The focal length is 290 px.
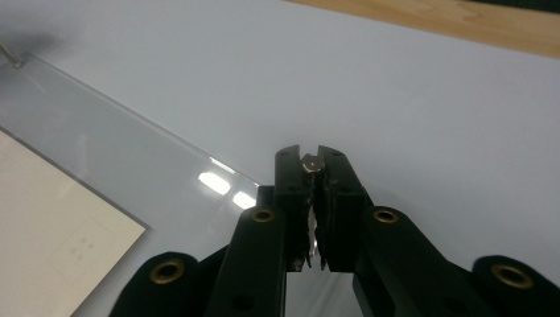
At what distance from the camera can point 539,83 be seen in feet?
0.559

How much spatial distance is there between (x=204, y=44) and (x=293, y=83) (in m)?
0.096

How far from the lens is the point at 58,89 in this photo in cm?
23.4

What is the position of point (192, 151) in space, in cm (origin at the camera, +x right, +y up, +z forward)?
(-5.4, 0.4, 17.8)

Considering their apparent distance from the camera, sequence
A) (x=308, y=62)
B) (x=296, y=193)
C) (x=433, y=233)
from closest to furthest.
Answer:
(x=296, y=193) → (x=433, y=233) → (x=308, y=62)

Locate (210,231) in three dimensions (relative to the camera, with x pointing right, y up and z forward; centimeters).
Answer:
(-3.5, -3.8, 14.7)

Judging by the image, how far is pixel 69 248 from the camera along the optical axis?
0.497 feet

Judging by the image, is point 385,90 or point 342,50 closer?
point 385,90

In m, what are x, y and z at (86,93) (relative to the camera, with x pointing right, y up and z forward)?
(-0.153, 0.052, 0.226)

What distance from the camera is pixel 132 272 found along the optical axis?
14.0 cm

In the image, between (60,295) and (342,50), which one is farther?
(342,50)

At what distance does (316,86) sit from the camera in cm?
19.5

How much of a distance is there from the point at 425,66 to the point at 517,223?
0.363ft

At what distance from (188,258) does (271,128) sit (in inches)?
4.97

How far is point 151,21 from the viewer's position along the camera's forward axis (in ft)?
0.905

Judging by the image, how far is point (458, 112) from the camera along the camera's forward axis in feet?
0.548

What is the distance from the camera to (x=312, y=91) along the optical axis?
7.58 inches

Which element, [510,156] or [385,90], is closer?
[510,156]

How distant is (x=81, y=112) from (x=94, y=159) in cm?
5.2

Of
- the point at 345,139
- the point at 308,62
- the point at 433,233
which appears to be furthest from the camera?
the point at 308,62

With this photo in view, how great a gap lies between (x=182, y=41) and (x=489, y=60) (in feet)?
0.764

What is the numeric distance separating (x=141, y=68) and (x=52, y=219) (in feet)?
0.434

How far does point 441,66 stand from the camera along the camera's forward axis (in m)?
0.189
